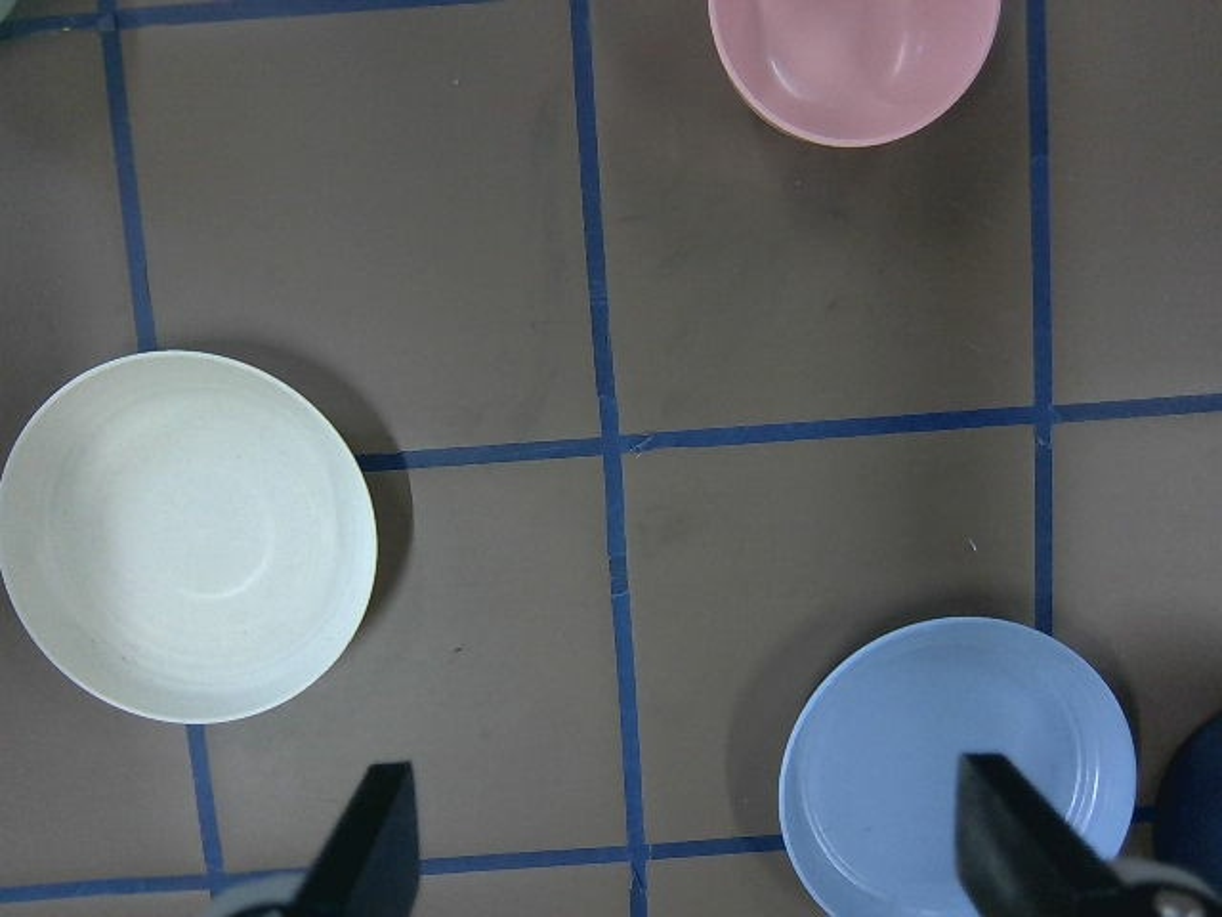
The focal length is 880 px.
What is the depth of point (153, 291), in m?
0.474
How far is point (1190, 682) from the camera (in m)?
0.508
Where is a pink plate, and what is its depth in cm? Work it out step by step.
Pixel: (837, 71)
Edge pixels: (728, 73), (976, 73)
Span in the image = 976 - 728 = 248 px
True span ≈ 11.8 cm
Distance = focal length · true span / span in the image = 880 · 11.8 / 248 = 41.9 cm
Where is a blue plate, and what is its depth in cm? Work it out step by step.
Pixel: (944, 688)
Edge pixels: (785, 834), (1114, 698)
Span in the image = √((1114 - 785)² + (834 - 698)²) = 356 px
True span ≈ 19.7 cm
Distance = focal length · true span / span in the image = 880 · 19.7 / 356 = 48.7 cm
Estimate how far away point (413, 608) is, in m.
0.497
